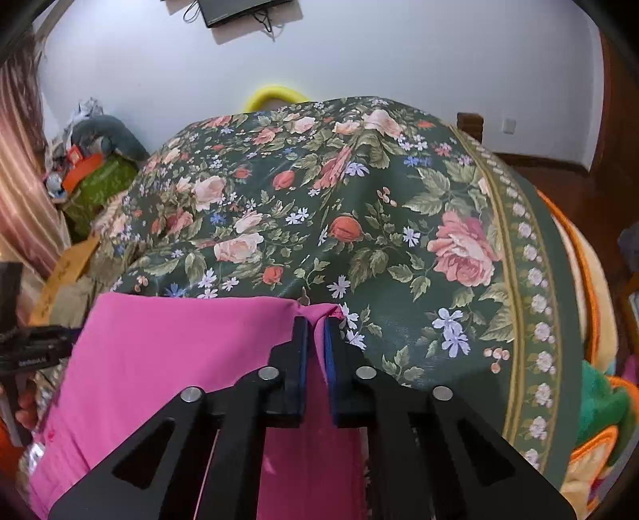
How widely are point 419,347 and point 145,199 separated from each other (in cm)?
50.9

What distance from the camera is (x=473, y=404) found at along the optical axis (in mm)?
91

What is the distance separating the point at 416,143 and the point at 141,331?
0.29 m

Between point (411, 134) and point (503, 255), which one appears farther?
point (411, 134)

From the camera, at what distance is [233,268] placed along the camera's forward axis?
0.583 feet

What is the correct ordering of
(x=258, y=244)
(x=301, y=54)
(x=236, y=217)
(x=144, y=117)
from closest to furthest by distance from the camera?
(x=258, y=244) → (x=236, y=217) → (x=301, y=54) → (x=144, y=117)

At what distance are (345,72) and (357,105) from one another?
86.9 cm

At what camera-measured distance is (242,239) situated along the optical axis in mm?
199

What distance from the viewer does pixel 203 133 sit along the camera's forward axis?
42.2cm

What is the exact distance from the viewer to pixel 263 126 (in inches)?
15.98

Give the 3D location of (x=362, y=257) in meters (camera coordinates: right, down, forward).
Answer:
(0.032, -0.005, 0.157)

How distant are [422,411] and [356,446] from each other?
2.21 inches

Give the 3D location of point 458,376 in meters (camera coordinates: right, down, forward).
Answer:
(0.076, 0.058, 0.103)

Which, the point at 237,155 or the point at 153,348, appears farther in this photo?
the point at 237,155

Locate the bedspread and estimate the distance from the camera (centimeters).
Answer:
(399, 223), 17.2 centimeters

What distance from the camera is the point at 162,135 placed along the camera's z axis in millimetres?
1103

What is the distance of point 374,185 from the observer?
185 mm

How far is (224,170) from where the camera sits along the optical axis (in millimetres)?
342

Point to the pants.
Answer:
(179, 352)
